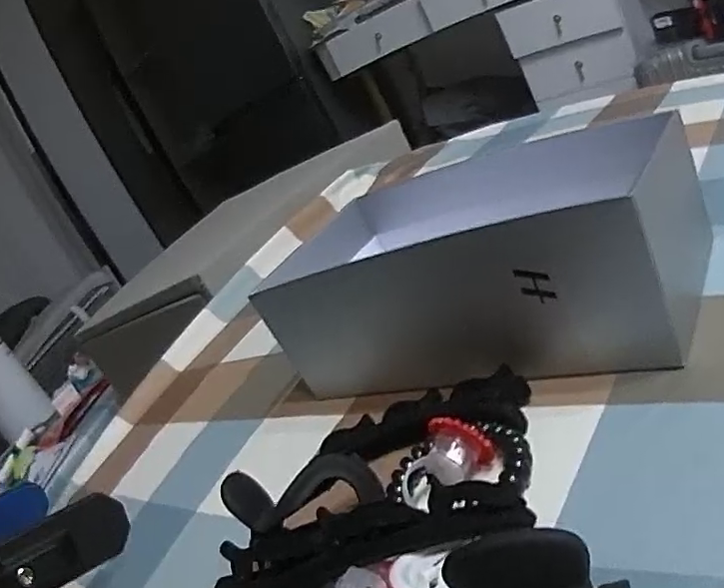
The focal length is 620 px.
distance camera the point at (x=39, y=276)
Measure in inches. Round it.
Approx. 128 in.
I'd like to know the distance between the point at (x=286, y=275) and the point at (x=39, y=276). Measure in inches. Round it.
Approx. 138 in.
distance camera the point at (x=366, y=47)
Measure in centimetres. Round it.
Approx. 192 cm.
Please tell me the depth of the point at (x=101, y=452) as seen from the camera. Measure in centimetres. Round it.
Approx. 44 cm.
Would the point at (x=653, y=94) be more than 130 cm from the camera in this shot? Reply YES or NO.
NO.
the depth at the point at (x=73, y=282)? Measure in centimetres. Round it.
Approx. 337 cm.
